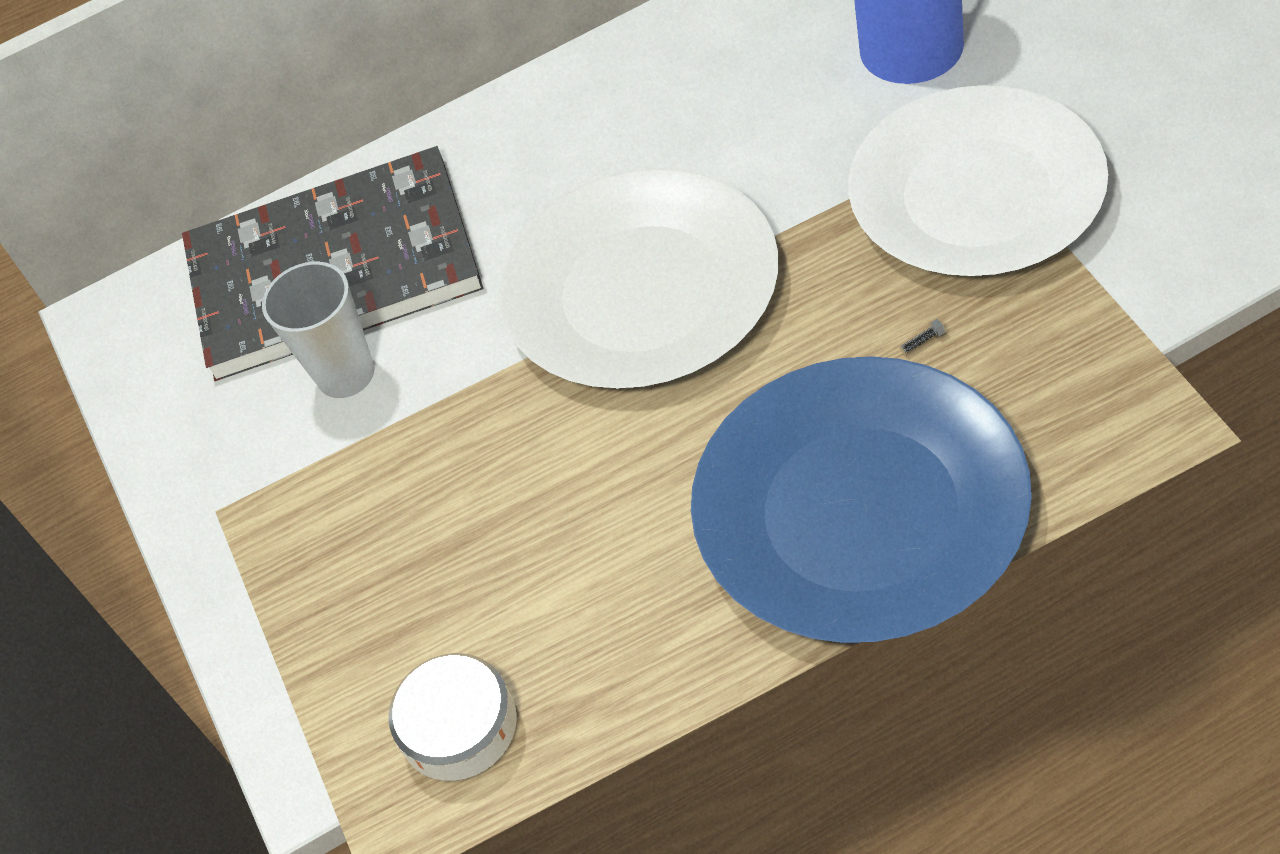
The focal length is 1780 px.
Between the spot at (551, 307) and the can at (452, 717), the one closer to the camera is the can at (452, 717).
From the lens, the bolt at (924, 336) is about 136 centimeters away.
From the lens, the spot at (812, 223) is about 146 centimeters away.
